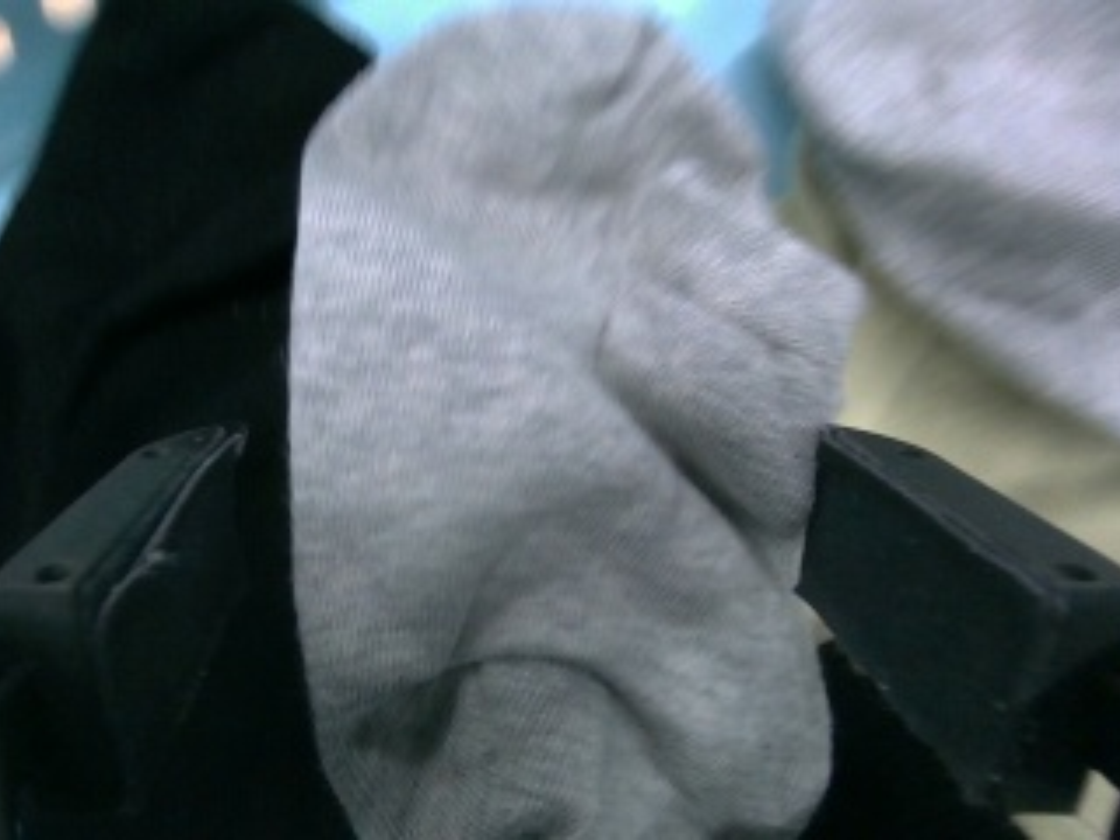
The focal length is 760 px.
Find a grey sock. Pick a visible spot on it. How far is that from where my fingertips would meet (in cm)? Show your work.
Where the fingertips would meet: at (513, 470), depth ≈ 11.4 cm
Grey sock: at (575, 323), depth ≈ 10.2 cm
Forward = object depth - fingertip depth = 10.2 - 11.4 = -1.2 cm
Right of the fingertips ≈ 0.7 cm
Down from the fingertips ≈ -2.0 cm
Distance = sqrt(forward^2 + right^2 + down^2) = sqrt((-1.2)^2 + 0.7^2 + (-2.0)^2) = 2.4 cm
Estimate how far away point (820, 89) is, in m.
0.116
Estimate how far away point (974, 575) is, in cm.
6.7
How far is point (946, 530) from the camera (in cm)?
7.1
